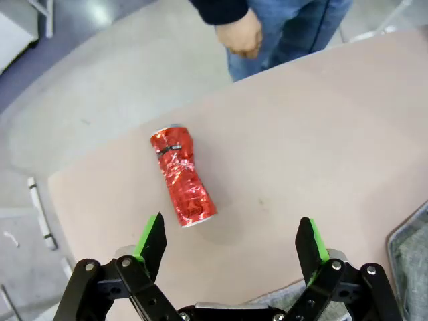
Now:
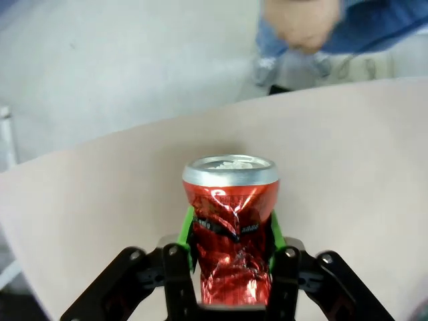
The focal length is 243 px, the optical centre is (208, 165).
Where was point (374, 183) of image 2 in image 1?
[248, 131]
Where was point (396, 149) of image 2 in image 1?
[261, 108]
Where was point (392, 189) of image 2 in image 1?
[267, 132]
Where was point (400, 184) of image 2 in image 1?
[274, 128]
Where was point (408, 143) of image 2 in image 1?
[273, 102]
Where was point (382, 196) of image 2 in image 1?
[258, 138]
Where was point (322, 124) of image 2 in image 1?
[201, 108]
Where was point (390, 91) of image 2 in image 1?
[249, 78]
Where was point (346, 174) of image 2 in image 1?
[223, 130]
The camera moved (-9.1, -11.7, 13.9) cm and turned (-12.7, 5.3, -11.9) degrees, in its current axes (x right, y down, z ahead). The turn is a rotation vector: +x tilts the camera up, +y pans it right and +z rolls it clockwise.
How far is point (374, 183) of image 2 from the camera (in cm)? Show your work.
Same point in image 1: (248, 131)
Lens distortion: too large to triangulate
Depth by eye ≈ 15.9 cm
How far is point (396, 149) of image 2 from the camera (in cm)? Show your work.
Same point in image 1: (261, 108)
Lens distortion: too large to triangulate
Depth by eye ≈ 15.9 cm
